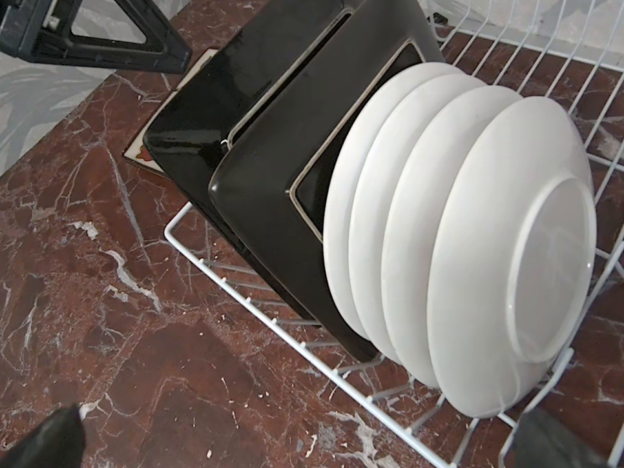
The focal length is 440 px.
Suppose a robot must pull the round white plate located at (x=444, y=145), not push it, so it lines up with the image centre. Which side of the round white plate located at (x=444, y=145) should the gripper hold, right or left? left
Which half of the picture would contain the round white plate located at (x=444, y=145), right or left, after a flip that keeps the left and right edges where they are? right
